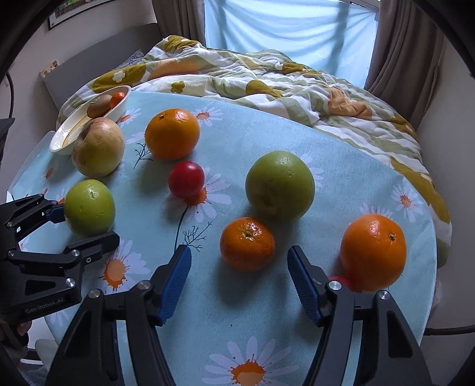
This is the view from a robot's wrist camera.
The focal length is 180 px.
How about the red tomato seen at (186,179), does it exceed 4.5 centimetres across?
No
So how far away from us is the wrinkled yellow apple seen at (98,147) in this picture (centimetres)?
~13.8 centimetres
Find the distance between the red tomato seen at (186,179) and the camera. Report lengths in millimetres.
~142 millimetres
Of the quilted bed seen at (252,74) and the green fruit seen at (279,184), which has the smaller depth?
The green fruit
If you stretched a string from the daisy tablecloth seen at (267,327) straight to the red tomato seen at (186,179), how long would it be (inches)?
~5.0 inches
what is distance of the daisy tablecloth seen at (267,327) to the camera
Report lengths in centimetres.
~10.3 centimetres
